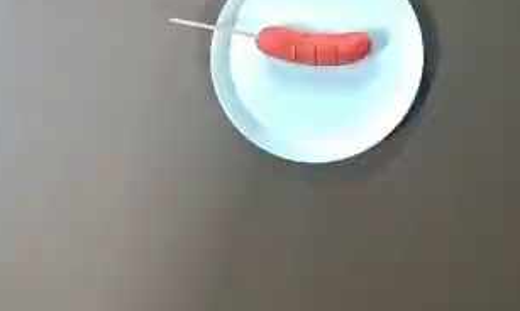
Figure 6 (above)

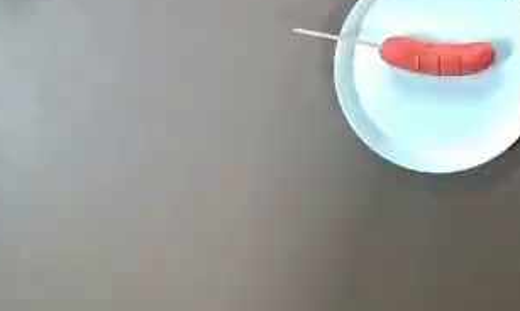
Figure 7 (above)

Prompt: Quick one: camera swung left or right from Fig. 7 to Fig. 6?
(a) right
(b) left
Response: a

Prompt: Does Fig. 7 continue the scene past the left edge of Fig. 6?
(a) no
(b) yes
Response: b

